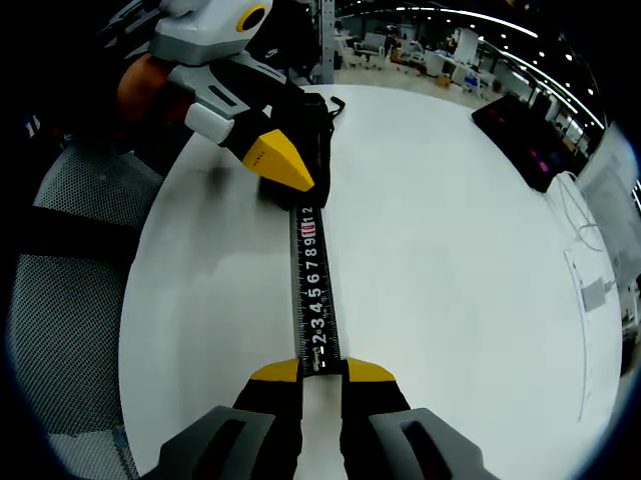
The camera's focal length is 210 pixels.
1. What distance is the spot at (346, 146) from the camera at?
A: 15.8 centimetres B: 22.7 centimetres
B
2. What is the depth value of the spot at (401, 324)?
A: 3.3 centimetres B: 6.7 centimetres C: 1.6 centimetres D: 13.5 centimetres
D
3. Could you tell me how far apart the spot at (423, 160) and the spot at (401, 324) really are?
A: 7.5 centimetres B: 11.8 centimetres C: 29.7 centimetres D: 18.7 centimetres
D
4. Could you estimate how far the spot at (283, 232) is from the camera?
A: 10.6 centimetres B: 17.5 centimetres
B
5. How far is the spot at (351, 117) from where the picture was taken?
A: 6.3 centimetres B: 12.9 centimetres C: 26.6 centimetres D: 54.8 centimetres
C
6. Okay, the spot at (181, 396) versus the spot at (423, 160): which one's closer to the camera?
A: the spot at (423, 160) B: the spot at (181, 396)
B
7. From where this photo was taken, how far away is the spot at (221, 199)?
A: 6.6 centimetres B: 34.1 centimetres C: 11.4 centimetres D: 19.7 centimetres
D
